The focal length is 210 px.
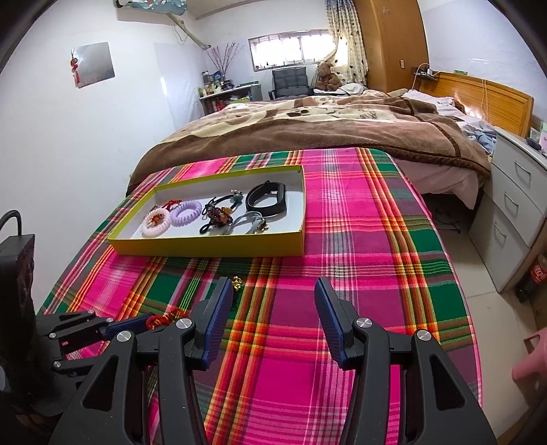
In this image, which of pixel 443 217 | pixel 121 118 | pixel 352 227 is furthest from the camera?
pixel 121 118

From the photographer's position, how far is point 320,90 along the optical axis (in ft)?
6.930

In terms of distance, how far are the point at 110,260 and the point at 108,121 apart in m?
1.619

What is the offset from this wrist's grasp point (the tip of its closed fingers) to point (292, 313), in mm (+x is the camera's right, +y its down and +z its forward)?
(16, 33, 35)

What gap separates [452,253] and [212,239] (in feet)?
3.366

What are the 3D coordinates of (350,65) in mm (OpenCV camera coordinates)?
(1013, -2115, 1953)

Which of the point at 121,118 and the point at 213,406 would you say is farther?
the point at 121,118

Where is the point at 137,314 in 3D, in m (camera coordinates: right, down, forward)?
(-0.146, 0.091, 0.180)

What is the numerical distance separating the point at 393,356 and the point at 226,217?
0.223 metres

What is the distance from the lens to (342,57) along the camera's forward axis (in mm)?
1928

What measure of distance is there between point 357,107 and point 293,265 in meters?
1.132

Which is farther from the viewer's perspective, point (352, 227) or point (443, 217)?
point (443, 217)

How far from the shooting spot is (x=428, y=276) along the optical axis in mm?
158

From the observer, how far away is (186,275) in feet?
0.707

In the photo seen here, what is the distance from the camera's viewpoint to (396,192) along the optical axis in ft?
0.868

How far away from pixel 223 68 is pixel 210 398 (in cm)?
334.3

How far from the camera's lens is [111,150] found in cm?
121.2

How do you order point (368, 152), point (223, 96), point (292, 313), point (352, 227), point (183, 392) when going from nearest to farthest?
point (183, 392) → point (292, 313) → point (352, 227) → point (368, 152) → point (223, 96)

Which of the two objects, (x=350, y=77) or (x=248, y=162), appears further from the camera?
(x=350, y=77)

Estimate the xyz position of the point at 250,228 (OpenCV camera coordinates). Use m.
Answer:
(-0.026, -0.002, 0.256)

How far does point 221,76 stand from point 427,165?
2.931 metres

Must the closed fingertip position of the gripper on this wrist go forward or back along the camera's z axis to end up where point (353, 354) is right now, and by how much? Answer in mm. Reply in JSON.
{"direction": "back", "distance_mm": 64}

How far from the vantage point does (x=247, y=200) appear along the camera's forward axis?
0.275 metres

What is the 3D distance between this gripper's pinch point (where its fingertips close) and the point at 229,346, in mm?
70

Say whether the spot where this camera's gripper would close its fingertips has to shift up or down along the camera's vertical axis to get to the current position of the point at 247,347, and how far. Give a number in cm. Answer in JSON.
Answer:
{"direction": "down", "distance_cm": 5.6}

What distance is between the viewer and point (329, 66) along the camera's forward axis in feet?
6.494

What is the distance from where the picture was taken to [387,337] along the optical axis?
0.214 feet
